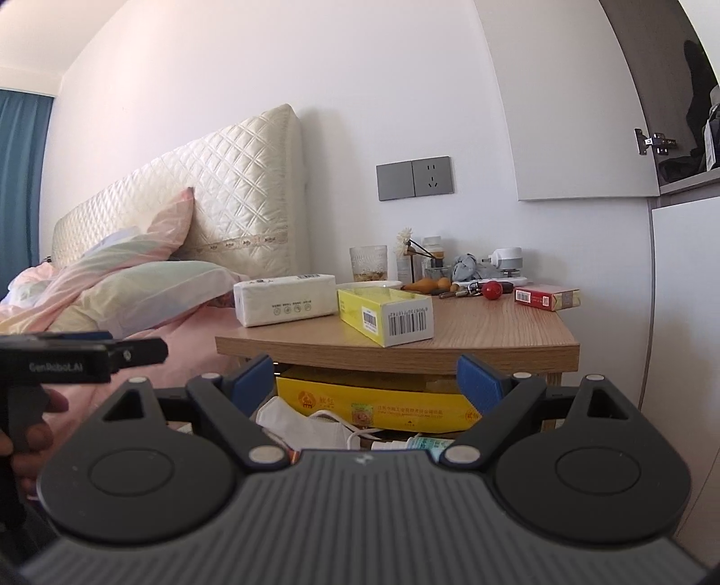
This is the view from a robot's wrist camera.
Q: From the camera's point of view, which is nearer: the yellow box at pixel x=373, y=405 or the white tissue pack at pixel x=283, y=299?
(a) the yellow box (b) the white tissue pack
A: a
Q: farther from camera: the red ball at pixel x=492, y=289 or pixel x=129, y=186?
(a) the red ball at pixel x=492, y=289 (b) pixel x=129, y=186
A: b
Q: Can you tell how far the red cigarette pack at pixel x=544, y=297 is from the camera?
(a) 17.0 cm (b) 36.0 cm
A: b
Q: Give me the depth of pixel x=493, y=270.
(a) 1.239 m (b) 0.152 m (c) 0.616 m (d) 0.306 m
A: c
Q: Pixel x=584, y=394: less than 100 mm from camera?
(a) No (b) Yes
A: b
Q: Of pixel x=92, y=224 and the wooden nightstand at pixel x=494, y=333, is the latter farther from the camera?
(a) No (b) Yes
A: a
